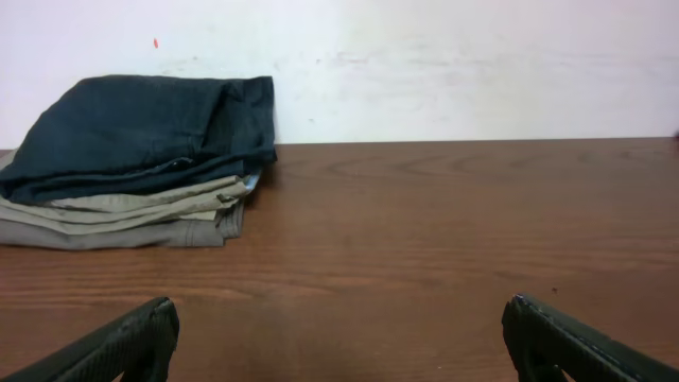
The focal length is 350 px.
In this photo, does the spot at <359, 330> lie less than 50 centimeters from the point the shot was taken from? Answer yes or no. yes
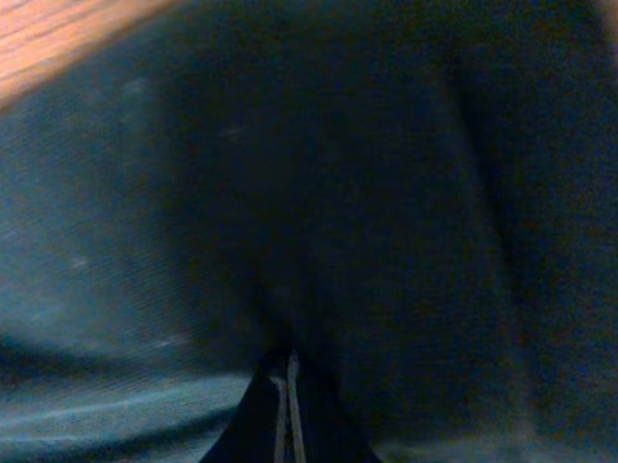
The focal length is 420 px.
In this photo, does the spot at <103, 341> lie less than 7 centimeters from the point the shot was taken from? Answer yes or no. no
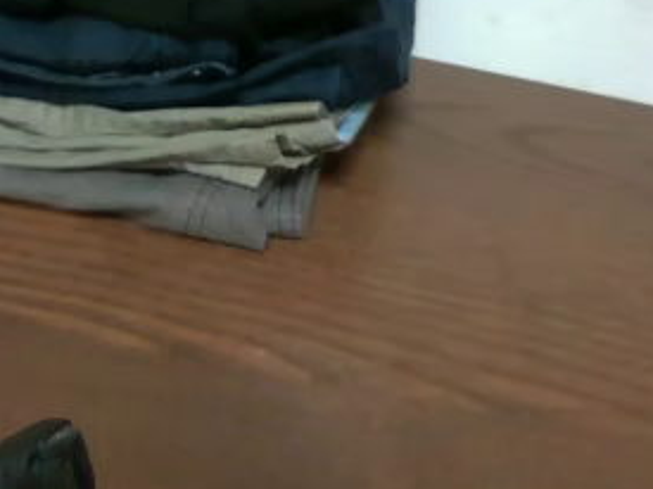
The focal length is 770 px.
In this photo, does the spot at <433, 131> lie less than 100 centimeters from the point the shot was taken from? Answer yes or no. yes
